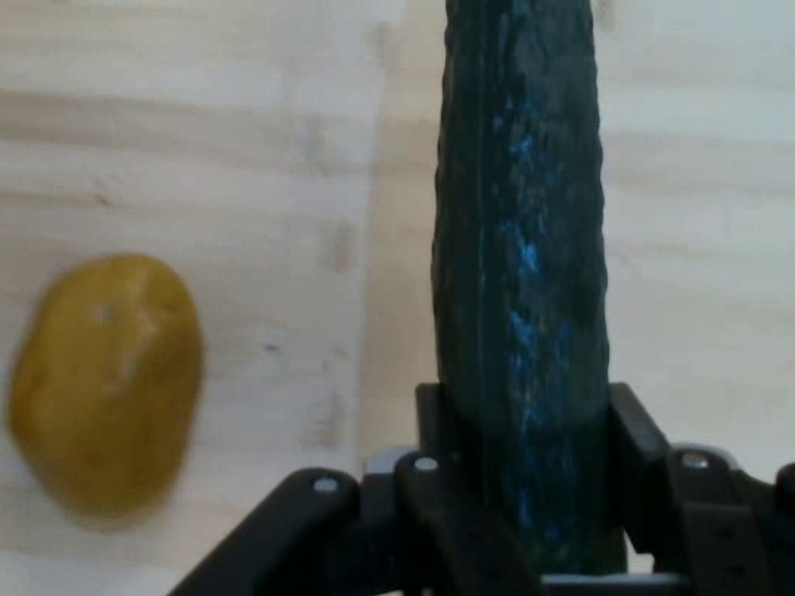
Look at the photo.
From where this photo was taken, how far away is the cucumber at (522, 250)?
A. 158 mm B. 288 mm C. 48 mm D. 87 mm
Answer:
A
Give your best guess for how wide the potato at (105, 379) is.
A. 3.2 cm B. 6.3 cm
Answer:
B
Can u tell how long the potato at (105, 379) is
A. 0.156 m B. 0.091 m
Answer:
B
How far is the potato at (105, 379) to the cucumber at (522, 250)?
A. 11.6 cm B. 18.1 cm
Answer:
B
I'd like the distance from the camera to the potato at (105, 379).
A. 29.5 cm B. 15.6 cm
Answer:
A
